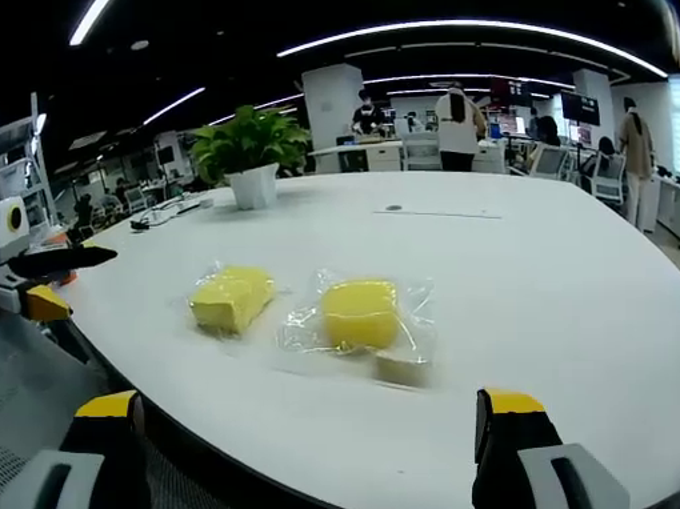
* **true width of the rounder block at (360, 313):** 3in
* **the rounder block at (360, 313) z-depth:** 10in
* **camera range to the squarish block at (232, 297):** 12in
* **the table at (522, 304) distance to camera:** 10in
